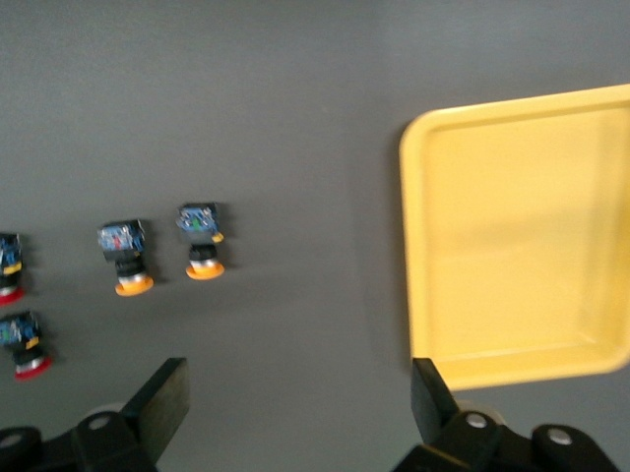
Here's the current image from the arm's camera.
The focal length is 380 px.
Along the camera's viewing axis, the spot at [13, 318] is forty-five centimetres out.
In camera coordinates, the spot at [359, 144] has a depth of thirty-nine centimetres.
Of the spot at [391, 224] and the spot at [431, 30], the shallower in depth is the spot at [431, 30].
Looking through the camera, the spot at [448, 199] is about forty-one centimetres away.
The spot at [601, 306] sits forty-six centimetres from the camera.
